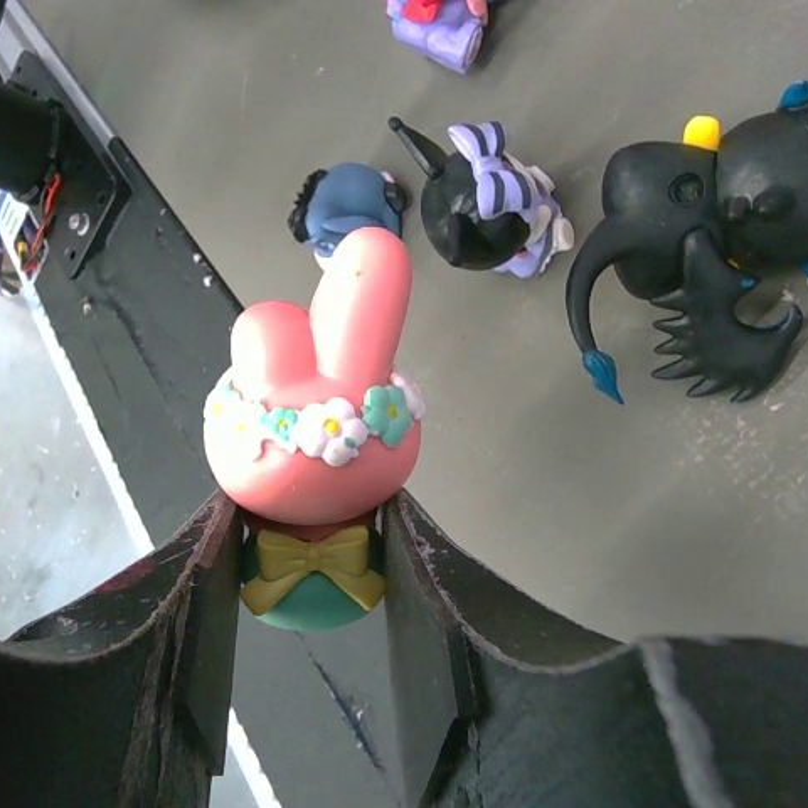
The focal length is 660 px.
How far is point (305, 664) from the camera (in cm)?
26.0
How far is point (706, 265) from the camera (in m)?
0.158
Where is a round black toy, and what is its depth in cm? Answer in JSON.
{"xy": [768, 194], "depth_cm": 14.7}
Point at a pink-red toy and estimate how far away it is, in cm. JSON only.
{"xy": [312, 413], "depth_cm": 11.5}
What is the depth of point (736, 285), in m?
0.158
